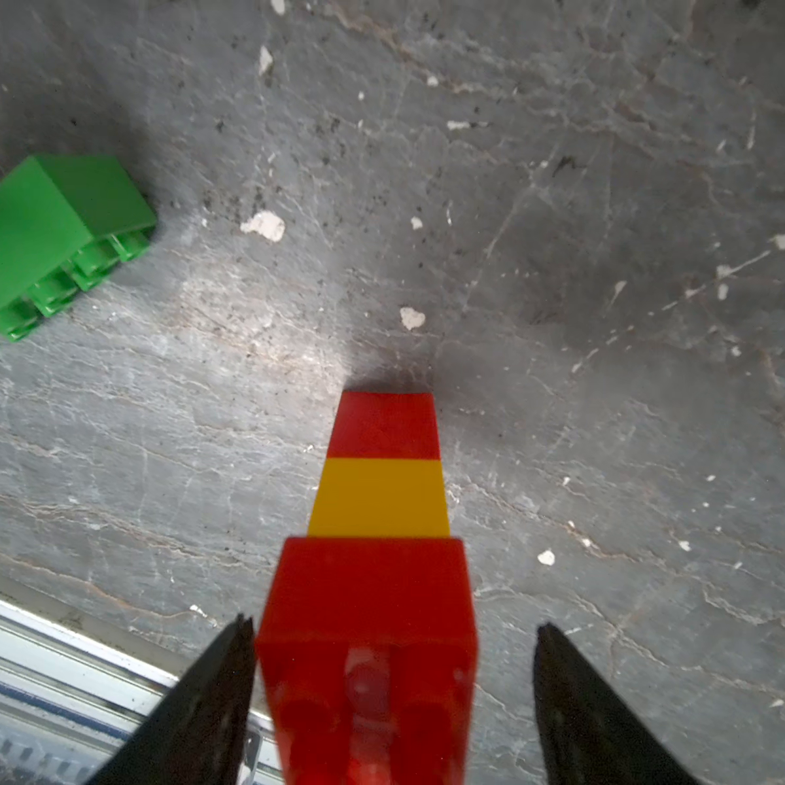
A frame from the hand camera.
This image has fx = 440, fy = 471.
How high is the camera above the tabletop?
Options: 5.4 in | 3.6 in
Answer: 5.4 in
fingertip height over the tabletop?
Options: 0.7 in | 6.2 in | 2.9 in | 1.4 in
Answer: 2.9 in
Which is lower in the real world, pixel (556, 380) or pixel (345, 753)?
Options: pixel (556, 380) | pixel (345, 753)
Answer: pixel (556, 380)
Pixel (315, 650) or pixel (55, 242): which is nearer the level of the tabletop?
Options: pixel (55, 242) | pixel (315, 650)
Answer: pixel (55, 242)
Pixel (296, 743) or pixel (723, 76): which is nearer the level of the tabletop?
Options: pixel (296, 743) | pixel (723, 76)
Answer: pixel (723, 76)
